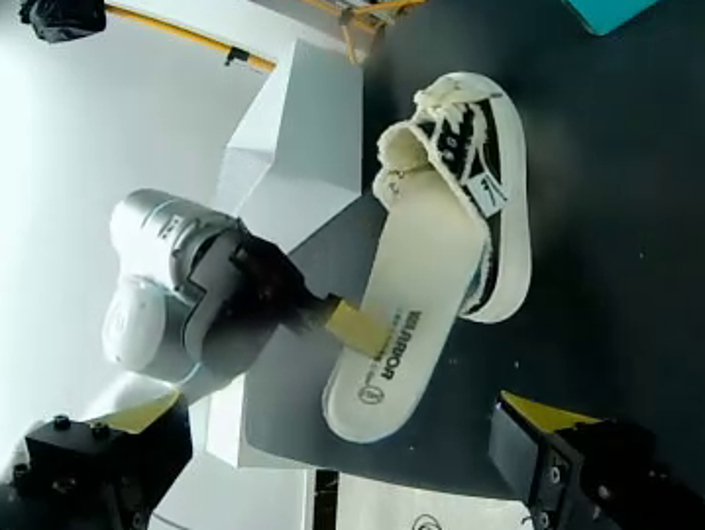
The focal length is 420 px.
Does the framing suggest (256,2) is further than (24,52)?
Yes

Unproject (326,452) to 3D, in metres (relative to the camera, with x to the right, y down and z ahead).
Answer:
(-0.033, 0.248, 0.508)

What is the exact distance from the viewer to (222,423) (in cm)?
133.7

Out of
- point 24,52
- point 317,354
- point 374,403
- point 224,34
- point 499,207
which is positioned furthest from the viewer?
point 224,34

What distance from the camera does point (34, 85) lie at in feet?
4.500

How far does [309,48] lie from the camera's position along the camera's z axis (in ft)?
2.126

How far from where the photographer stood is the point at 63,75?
145.9cm

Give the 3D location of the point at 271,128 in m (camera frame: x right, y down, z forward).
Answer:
(-0.170, -0.289, 0.832)

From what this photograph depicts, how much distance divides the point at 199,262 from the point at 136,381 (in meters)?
0.188

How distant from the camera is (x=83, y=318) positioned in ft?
4.376

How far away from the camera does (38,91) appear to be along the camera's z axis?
1.381 meters

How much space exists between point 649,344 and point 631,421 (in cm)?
5.2

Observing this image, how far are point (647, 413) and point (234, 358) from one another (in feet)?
1.012

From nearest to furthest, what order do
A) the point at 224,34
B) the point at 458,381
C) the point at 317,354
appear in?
the point at 458,381 → the point at 317,354 → the point at 224,34

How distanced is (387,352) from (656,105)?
0.275 metres

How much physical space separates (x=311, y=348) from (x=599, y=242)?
447 mm

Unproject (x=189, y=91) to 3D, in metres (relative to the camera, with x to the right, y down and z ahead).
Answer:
(-0.790, -0.843, 1.777)

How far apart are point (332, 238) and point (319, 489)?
1493 mm

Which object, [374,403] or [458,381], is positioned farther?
[458,381]

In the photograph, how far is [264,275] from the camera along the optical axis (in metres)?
0.304

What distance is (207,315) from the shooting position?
0.306 metres

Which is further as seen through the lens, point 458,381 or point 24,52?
point 24,52

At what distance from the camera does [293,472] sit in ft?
5.457
